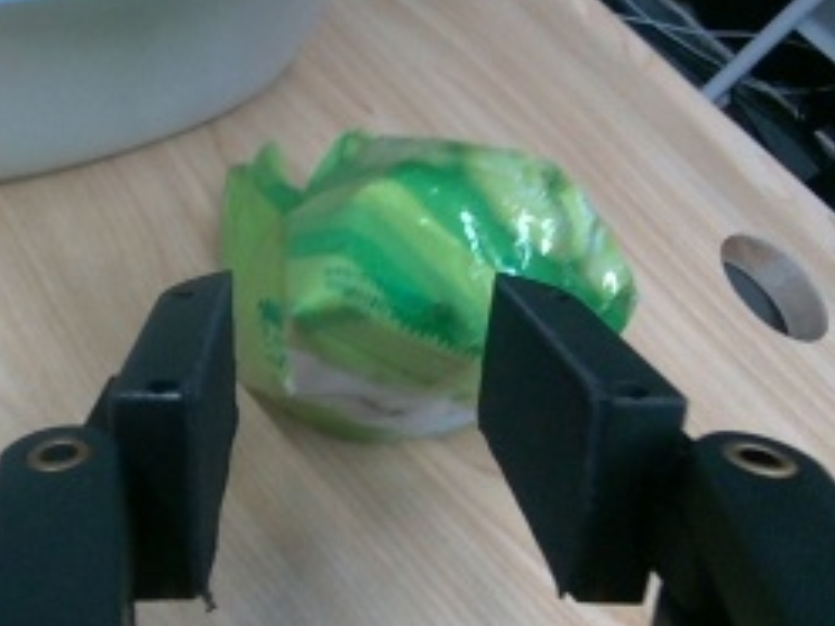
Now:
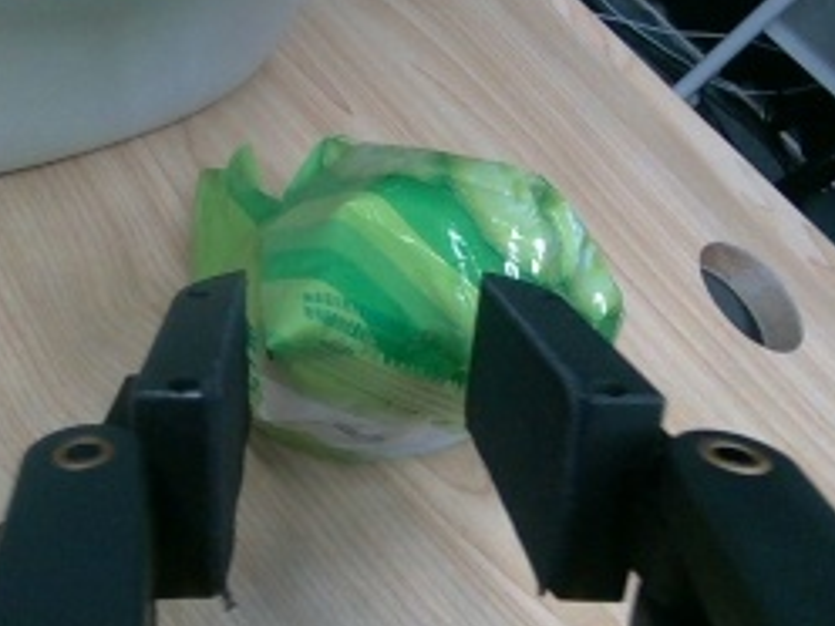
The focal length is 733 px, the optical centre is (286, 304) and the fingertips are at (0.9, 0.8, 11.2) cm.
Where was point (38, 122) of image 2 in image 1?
[76, 124]
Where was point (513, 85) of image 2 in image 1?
[532, 85]
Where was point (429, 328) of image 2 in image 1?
[442, 301]
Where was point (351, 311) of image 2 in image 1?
[369, 284]
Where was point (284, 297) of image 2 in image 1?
[306, 272]
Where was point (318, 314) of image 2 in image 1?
[338, 287]
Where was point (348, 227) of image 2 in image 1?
[366, 210]
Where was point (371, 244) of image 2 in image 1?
[388, 225]
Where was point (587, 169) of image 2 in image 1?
[607, 165]
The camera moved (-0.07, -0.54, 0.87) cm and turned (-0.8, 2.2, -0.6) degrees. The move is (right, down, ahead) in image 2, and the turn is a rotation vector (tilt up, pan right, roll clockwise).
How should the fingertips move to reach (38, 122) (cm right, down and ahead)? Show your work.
In image 1: (76, 124)
Lens distortion: small
Without the rotation = (76, 124) rotated by (0.8, -2.2, 0.6) degrees = (46, 109)
Parallax in y = 109 − 122 = -13 px
Pixels from centre = 109 − 304 = -195 px
Depth = (focal length × move down − pixels from centre × move ahead) ÷ parallax = (733 × (-0.54) − (-195) × 0.87) ÷ (-13) = (-395.82 − (-169.65)) ÷ (-13) = -226.17 ÷ (-13) = 17.4 cm
Right of the camera = (x − centre x) × depth ÷ focal length = (38 − 286) × 17.4 ÷ 733 = -5.9 cm
Down from the camera = (y − centre y) × depth ÷ focal length = (122 − 304) × 17.4 ÷ 733 = -4.3 cm
Offset = (right, down, depth) − fingertips = (-5.9, -4.3, 17.4) − (0.9, 0.8, 11.2) = (-6.8, -5.1, 6.2) cm
Would the fingertips close on that exact spot? no
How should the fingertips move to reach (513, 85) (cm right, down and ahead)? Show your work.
In image 1: (532, 85)
Lens distortion: small
Without the rotation = (532, 85) rotated by (0.8, -2.2, 0.6) degrees = (504, 79)
Parallax in x = 504 − 513 = -9 px, too small to triangulate
Depth by eye ≈ 29.5 cm
Right of the camera = (x − centre x) × depth ÷ focal length = (513 − 286) × 29.5 ÷ 733 = 9.1 cm
Down from the camera = (y − centre y) × depth ÷ focal length = (85 − 304) × 29.5 ÷ 733 = -8.8 cm
Offset = (right, down, depth) − fingertips = (9.1, -8.8, 29.5) − (0.9, 0.8, 11.2) = (8.2, -9.6, 18.3) cm
Would the fingertips close on that exact spot? no
